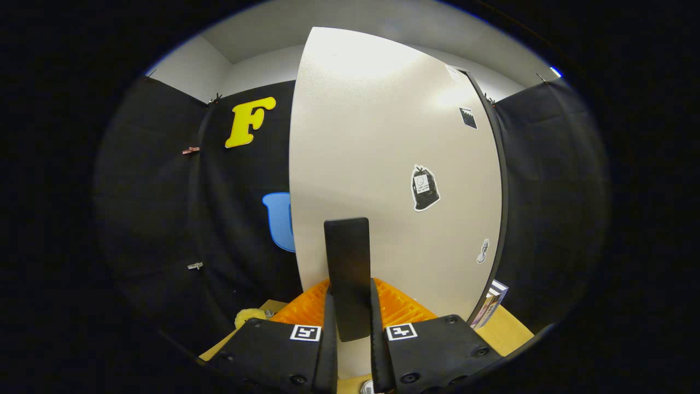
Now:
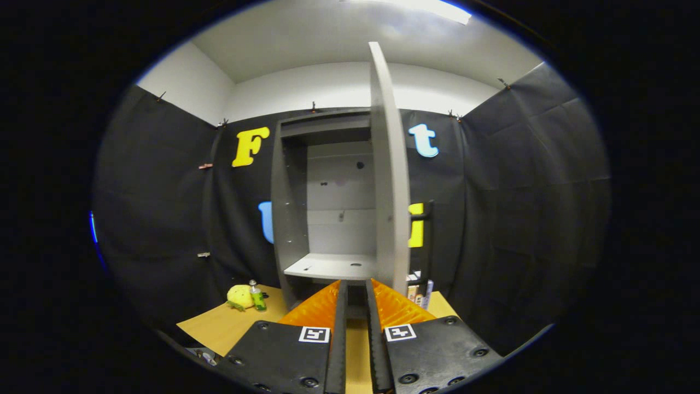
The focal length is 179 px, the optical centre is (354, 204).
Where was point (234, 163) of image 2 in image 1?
[228, 143]
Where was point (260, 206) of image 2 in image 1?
[265, 198]
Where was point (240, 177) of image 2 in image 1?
[237, 161]
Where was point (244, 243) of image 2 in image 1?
[246, 250]
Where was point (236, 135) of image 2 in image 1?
[231, 110]
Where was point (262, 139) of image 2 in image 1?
[266, 111]
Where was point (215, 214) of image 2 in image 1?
[206, 212]
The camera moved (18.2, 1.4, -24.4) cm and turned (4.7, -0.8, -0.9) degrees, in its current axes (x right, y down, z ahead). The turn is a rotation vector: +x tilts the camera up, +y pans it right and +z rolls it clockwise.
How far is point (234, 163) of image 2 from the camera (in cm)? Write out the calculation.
In image 1: (228, 143)
Lens distortion: too large to triangulate
Depth ≈ 93.9 cm
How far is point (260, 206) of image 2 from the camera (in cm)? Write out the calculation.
In image 1: (265, 198)
Lens distortion: too large to triangulate
Depth ≈ 92.5 cm
